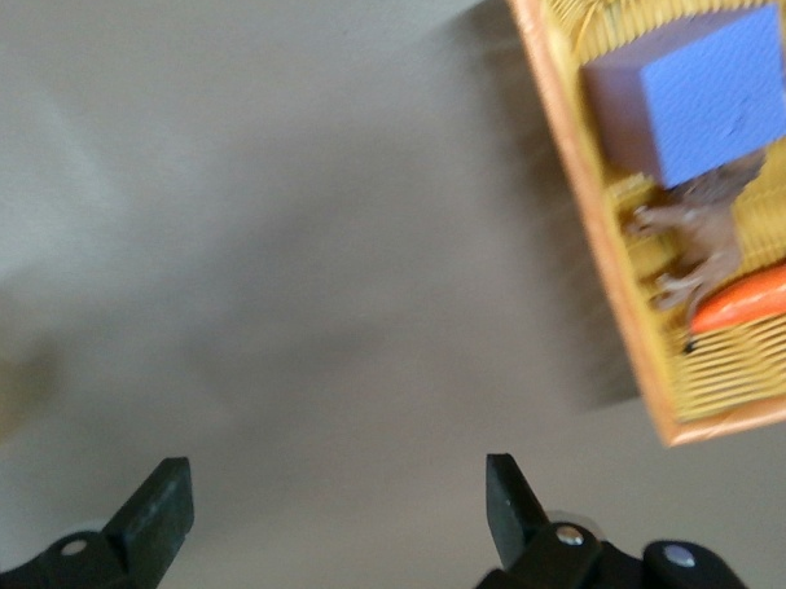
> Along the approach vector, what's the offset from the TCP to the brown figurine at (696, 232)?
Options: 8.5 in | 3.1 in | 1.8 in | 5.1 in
5.1 in
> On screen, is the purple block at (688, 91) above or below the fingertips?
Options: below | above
above
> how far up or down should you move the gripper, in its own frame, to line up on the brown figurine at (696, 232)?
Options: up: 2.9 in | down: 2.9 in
up: 2.9 in
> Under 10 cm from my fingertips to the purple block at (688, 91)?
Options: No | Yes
No
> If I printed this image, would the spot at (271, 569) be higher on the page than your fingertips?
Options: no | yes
no
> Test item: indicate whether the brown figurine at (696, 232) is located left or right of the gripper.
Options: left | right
right
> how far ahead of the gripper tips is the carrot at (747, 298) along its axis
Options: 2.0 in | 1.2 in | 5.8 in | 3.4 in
5.8 in
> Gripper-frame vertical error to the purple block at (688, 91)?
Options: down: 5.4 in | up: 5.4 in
up: 5.4 in
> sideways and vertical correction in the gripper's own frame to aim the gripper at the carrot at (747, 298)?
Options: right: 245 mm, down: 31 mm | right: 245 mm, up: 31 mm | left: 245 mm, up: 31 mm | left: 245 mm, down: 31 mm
right: 245 mm, up: 31 mm
